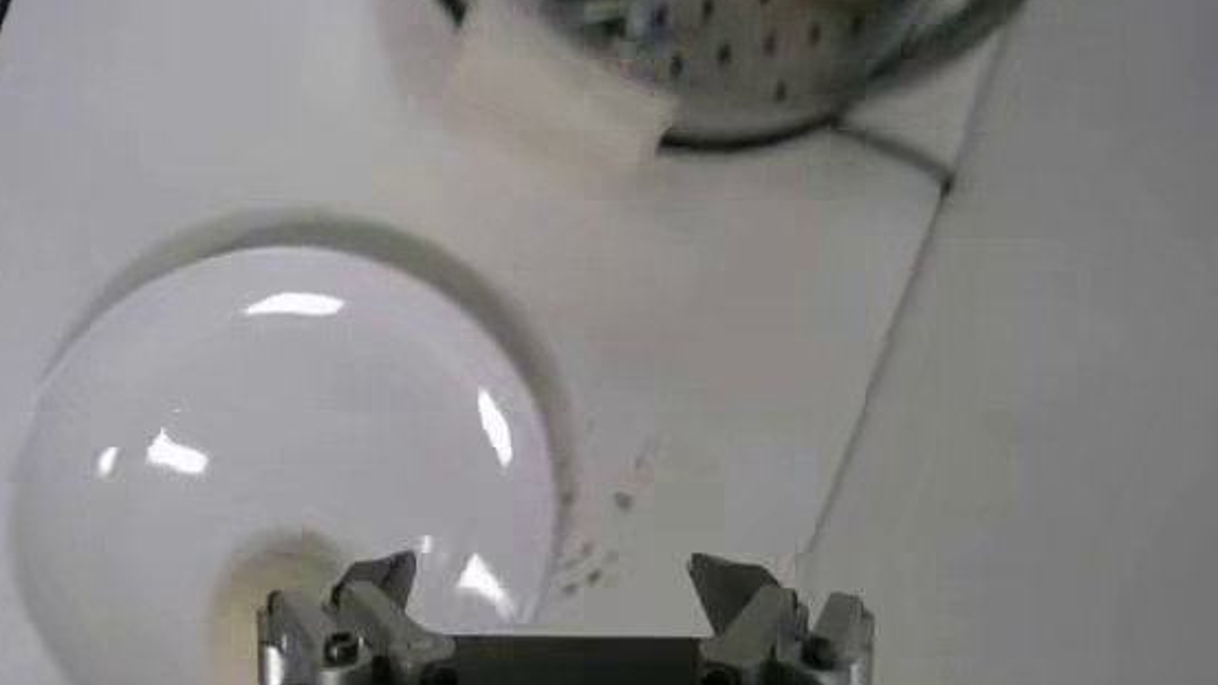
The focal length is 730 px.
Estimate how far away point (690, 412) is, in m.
0.497
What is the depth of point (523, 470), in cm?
46.5
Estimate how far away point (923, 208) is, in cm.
52.1
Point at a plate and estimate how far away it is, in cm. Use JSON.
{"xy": [203, 406], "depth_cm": 42.9}
